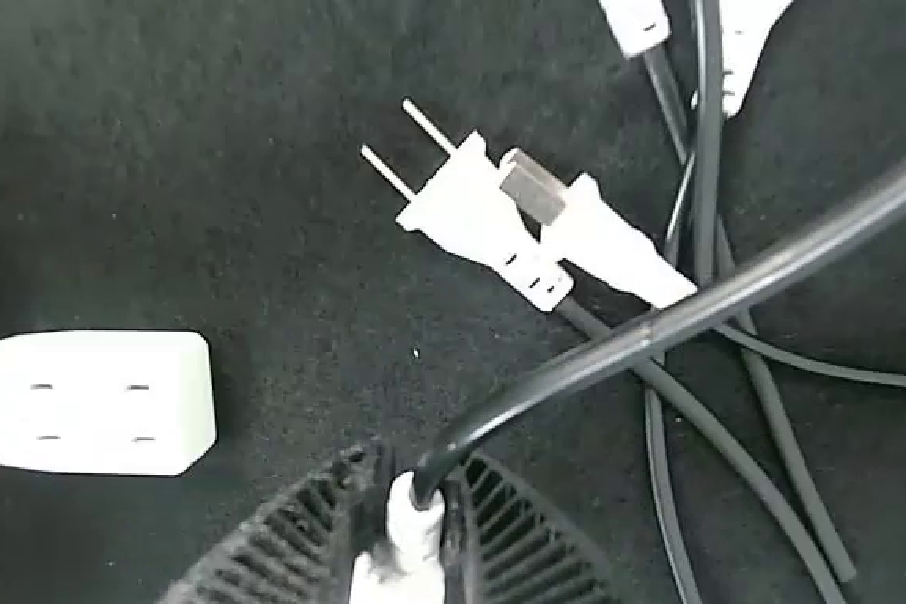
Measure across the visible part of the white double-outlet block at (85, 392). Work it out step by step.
Physical size ≈ 3.3 cm
Opposite edges: (85, 331), (85, 474)
Apparent size = 474 − 331 = 143 px
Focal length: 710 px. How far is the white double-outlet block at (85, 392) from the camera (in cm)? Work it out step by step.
Distance = focal length × physical size ÷ apparent size = 710 × 3.3 ÷ 143 = 16.4 cm
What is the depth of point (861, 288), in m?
0.154
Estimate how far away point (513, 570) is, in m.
0.098
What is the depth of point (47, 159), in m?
0.160
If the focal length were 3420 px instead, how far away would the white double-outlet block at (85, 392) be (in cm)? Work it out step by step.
Distance = focal length × physical size ÷ apparent size = 3420 × 3.3 ÷ 143 = 78.9 cm
